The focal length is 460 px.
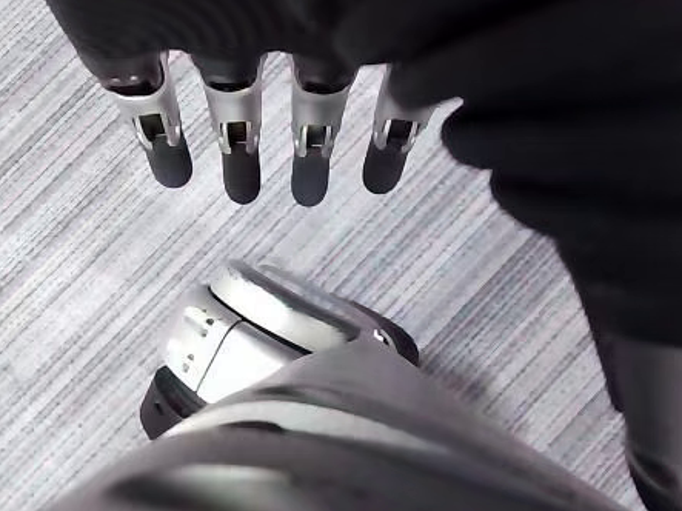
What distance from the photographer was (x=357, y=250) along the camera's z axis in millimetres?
542

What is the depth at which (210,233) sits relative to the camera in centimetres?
53.2

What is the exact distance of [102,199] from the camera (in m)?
0.53

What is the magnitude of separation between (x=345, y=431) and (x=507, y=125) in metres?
0.10

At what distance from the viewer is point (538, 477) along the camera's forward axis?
134mm

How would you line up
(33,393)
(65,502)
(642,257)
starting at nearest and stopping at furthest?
(642,257) → (65,502) → (33,393)

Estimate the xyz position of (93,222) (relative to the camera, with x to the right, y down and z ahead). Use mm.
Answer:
(-285, -38, 520)

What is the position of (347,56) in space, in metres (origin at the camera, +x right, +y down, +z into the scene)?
(0.001, -0.032, 0.081)

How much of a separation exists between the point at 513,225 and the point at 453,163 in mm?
97

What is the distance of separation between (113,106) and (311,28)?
54.6cm

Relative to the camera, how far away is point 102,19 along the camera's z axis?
8.3 cm

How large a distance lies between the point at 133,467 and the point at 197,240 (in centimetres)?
44.0

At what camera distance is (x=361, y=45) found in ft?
0.25

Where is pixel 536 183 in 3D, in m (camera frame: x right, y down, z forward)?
(0.029, -0.010, 0.075)

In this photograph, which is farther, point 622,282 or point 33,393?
point 33,393

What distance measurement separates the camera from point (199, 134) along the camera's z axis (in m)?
0.55

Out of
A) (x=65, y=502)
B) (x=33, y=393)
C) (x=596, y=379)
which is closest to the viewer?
(x=65, y=502)

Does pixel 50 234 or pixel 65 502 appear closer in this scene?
pixel 65 502

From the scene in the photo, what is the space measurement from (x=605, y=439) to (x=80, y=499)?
568 mm

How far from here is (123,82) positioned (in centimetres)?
11.2

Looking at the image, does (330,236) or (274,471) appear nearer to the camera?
(274,471)

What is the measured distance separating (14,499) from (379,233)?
1.669 ft

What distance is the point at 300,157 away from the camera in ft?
0.53
